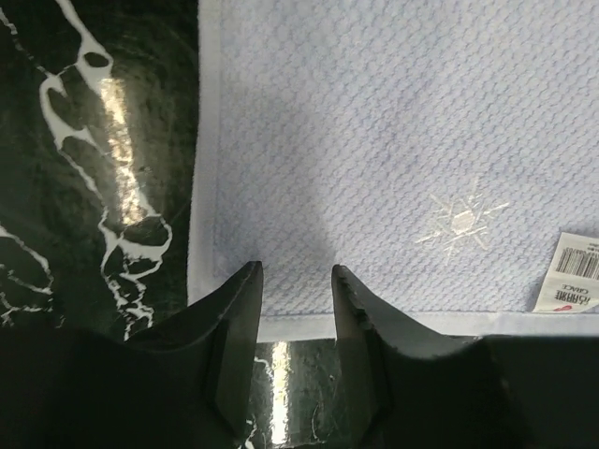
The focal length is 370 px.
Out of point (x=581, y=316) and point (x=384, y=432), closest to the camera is point (x=384, y=432).
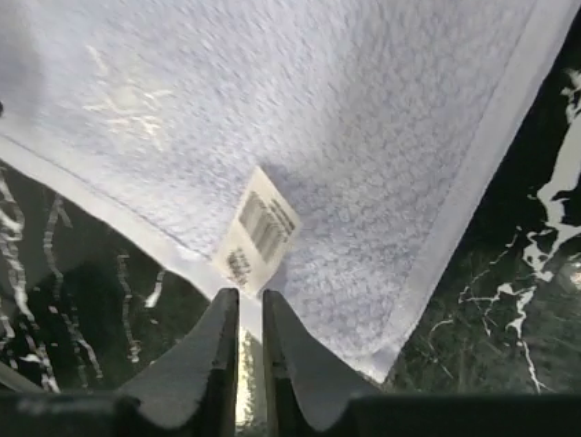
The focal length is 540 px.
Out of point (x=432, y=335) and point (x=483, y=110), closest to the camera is point (x=483, y=110).
